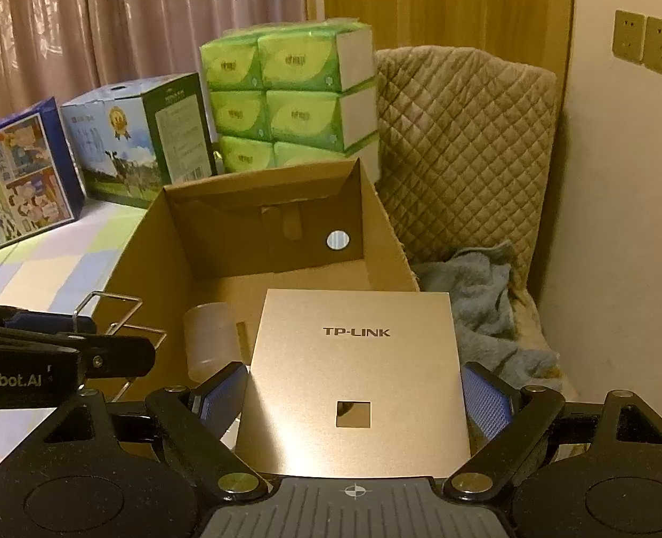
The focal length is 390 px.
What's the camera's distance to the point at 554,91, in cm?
Approx. 62.3 cm
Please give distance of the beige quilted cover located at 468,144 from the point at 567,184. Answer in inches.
Approx. 10.5 in
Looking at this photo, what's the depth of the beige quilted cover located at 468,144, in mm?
Approx. 682 mm
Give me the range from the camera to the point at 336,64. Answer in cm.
Approx. 43.9 cm
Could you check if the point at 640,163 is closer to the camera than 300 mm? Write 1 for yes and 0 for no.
0
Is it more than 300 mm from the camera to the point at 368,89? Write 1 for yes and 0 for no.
1
